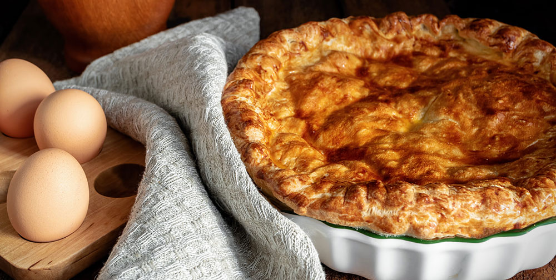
- quick check: the brown egg at (47,196) or the spot at pixel (140,71) closer to cam?
- The brown egg at (47,196)
- I'd like the distance from the camera to the spot at pixel (175,173). Report lengths in centimeters. Roughly is fine. Spell it out.
- Forty-four centimetres
- What depth would a depth sensor at the camera report for the spot at pixel (550,229), in centimeters? Roughly is fine. Spell it out.
- Thirty-nine centimetres
